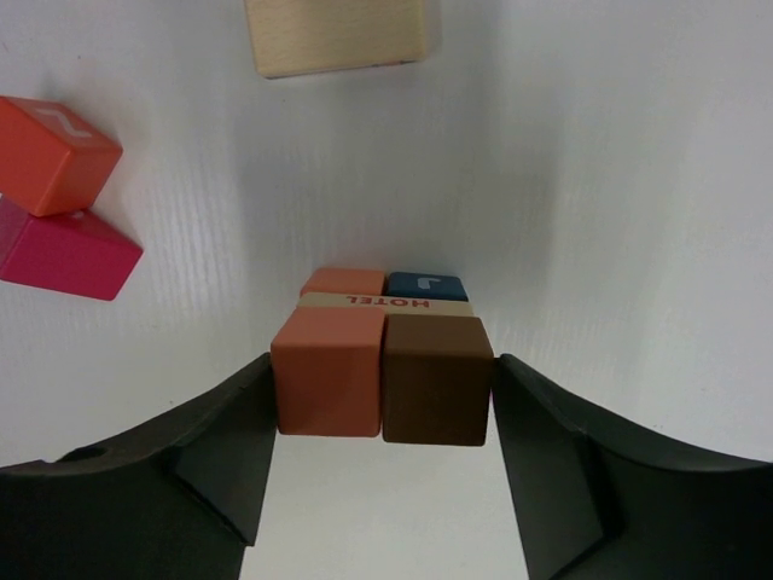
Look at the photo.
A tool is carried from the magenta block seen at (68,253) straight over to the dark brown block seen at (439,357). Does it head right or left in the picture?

Right.

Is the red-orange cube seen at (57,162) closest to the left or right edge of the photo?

Left.

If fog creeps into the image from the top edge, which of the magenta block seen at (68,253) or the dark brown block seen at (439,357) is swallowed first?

The magenta block.

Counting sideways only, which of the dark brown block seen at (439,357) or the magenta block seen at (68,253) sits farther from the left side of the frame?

The dark brown block.

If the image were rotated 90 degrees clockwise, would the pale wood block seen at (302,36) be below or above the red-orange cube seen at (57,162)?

Below.

